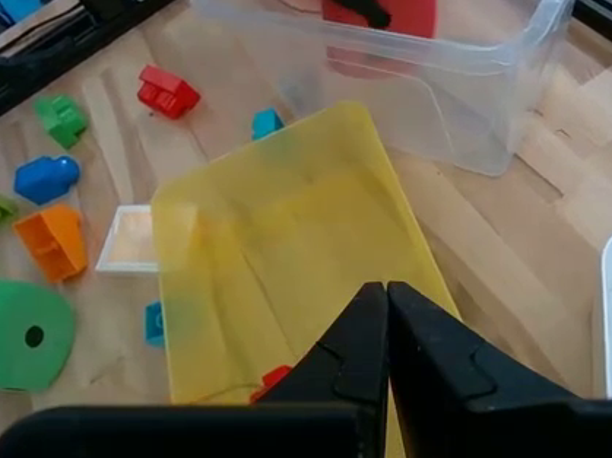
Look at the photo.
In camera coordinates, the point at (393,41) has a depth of 274 mm.
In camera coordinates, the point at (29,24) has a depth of 754 mm.
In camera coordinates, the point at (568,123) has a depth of 369 mm.
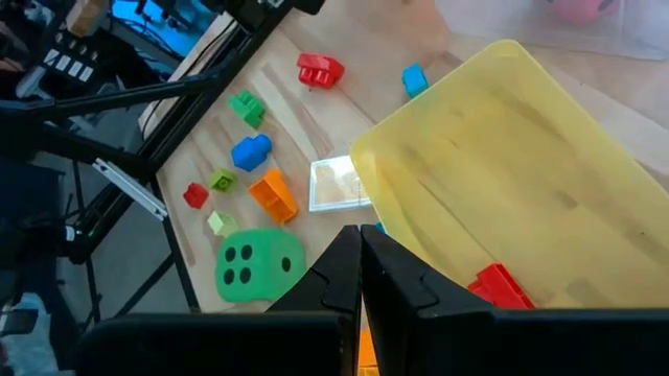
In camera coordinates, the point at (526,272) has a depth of 310 mm.
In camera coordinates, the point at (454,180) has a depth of 368 mm.
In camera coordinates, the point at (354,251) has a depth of 85 mm.
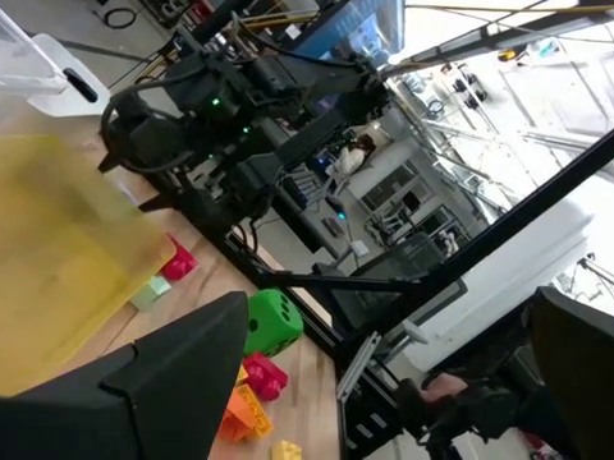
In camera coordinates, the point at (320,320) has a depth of 882 mm.
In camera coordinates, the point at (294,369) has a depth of 681 mm.
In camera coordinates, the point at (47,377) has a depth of 339 mm.
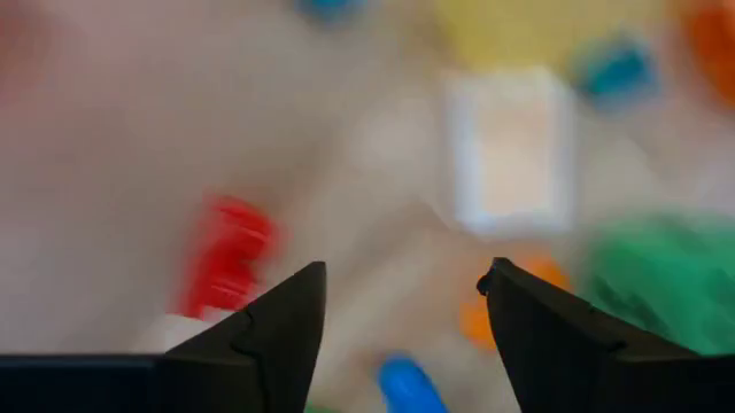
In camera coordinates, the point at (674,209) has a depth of 266 mm.
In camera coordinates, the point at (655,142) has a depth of 254 mm.
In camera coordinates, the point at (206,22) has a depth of 196 mm.
